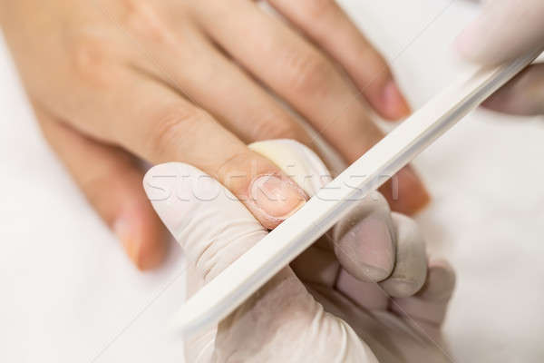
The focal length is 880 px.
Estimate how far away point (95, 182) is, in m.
0.316
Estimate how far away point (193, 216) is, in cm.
24.6
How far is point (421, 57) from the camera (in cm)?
31.0
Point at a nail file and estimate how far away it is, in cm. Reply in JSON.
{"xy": [342, 197], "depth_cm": 22.0}
